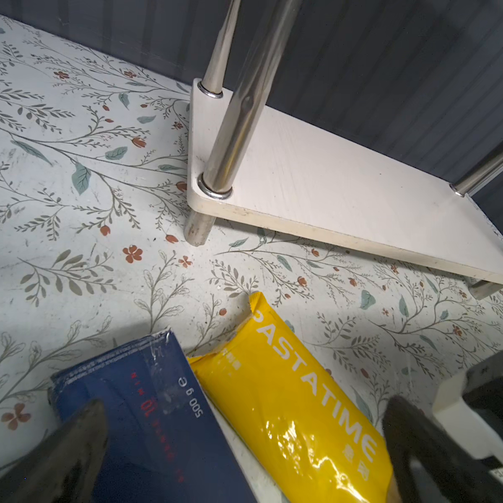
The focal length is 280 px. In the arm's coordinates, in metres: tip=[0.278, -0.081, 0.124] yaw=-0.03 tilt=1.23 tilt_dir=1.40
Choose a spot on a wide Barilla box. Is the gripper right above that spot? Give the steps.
Wide Barilla box: at (170, 460)
Going straight down, the gripper lands at: (187, 454)
Gap right in the picture: about -0.009 m
Gap up in the picture: about -0.002 m
Picture right, in the arm's axes = (cos(yaw), sin(yaw)) = (cos(-0.03), sin(-0.03)) = (1.000, -0.030)
Picture up, in the arm's axes = (-sin(yaw), cos(yaw)) = (0.030, 1.000)
Move = gap right * picture right + gap up * picture up = -0.009 * (1.000, -0.030) + (-0.002) * (0.030, 1.000) = (-0.009, -0.002) m
Goal = tip + move = (0.278, -0.081) + (-0.009, -0.002) = (0.269, -0.083) m
Length of the move = sqrt((-0.009)^2 + (-0.002)^2) = 0.009 m
Lined up (within 0.02 m)? 0.009 < 0.02, so yes
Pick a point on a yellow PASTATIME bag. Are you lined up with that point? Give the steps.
Yellow PASTATIME bag: at (313, 441)
Going straight down, the gripper lands at: (187, 454)
Gap right in the picture: about 0.085 m
Gap up in the picture: about 0.013 m
Picture right, in the arm's axes = (cos(yaw), sin(yaw)) = (cos(-0.03), sin(-0.03)) = (1.000, -0.030)
Picture up, in the arm's axes = (-sin(yaw), cos(yaw)) = (0.030, 1.000)
Move = gap right * picture right + gap up * picture up = 0.085 * (1.000, -0.030) + 0.013 * (0.030, 1.000) = (0.085, 0.010) m
Goal = tip + move = (0.278, -0.081) + (0.085, 0.010) = (0.363, -0.071) m
Length of the move = sqrt(0.085^2 + 0.010^2) = 0.086 m
Lined up (within 0.02 m)? 0.086 >= 0.02, so no
